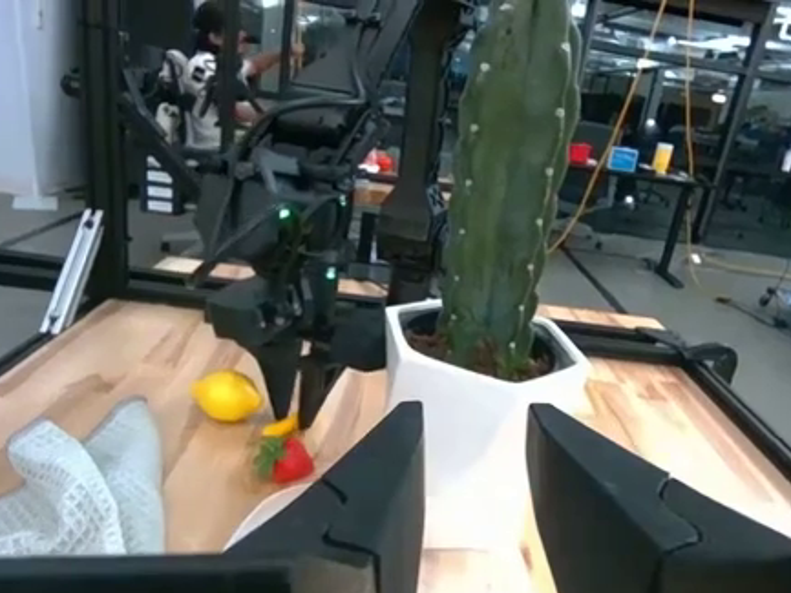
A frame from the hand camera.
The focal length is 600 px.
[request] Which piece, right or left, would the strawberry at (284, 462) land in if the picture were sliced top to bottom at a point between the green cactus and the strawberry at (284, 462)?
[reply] Left.
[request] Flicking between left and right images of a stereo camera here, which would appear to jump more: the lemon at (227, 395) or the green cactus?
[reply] The green cactus.
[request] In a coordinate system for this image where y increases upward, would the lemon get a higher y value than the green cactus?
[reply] No.
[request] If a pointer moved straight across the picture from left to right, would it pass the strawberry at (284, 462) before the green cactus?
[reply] Yes.
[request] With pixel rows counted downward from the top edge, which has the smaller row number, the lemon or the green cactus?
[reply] The green cactus.
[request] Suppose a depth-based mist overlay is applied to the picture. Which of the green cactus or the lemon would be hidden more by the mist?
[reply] The lemon.
